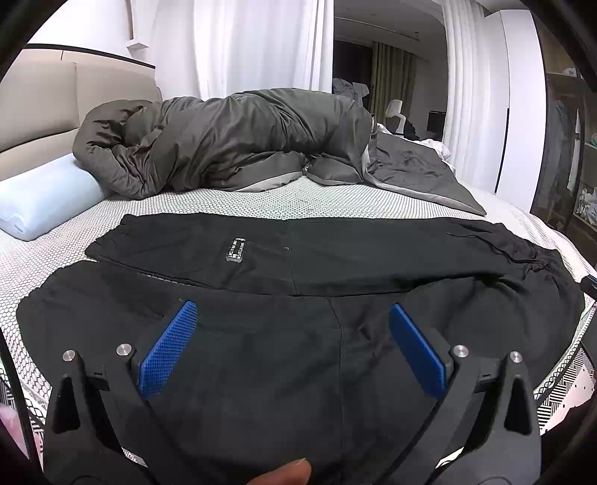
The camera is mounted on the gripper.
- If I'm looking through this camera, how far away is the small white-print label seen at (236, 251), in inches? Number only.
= 13.3
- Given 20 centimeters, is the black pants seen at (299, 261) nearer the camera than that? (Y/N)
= N
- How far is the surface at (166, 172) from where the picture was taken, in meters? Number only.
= 0.585
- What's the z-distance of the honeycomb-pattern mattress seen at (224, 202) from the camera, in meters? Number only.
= 0.598
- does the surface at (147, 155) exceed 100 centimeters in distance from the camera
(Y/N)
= N
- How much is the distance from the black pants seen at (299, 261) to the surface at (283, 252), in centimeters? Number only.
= 3.4
